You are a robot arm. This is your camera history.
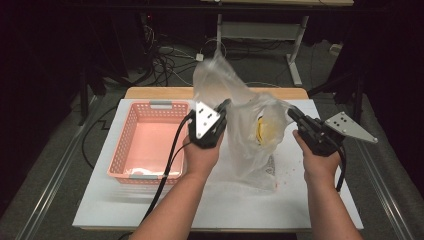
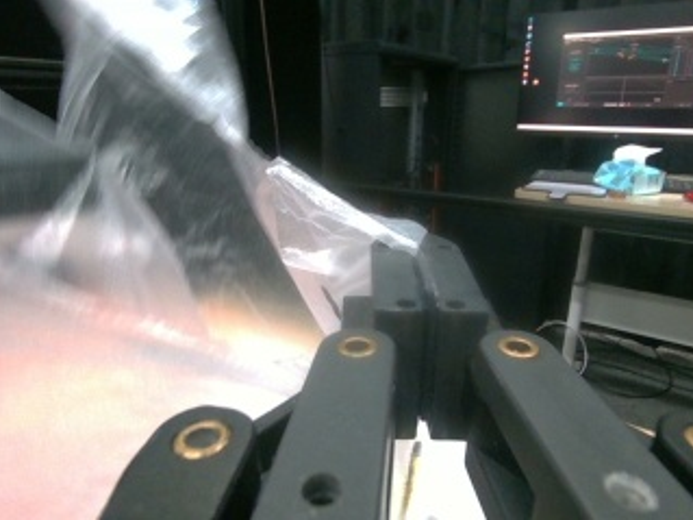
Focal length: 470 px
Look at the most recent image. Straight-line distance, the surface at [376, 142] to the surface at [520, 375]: 1.6 m.
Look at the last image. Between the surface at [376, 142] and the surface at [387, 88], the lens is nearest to the surface at [376, 142].
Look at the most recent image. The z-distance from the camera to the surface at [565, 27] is 1.4 m.
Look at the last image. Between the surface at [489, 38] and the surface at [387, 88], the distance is 0.5 m.
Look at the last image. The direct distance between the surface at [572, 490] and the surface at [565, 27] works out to 1.6 m.
